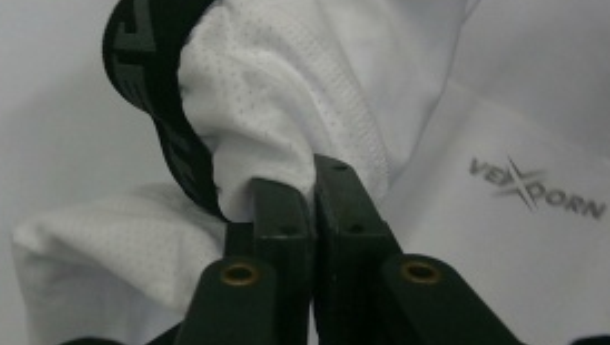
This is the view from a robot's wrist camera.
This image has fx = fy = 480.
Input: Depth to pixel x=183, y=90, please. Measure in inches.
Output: 4.1
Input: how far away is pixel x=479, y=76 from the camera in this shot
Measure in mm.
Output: 289
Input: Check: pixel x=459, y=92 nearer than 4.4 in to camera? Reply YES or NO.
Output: NO
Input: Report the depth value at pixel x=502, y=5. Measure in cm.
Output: 32.1
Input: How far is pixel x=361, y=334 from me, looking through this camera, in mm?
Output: 80
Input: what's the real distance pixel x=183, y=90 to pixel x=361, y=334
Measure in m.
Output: 0.062
